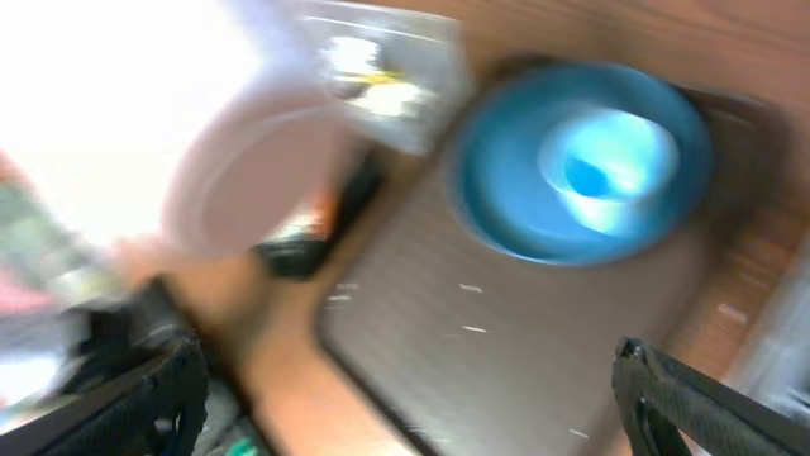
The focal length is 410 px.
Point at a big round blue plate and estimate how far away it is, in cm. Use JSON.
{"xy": [513, 213], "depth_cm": 40.5}
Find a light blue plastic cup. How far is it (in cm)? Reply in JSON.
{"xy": [609, 152], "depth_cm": 32.7}
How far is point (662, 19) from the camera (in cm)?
42.3
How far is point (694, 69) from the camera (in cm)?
38.6
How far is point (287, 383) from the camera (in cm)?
45.1
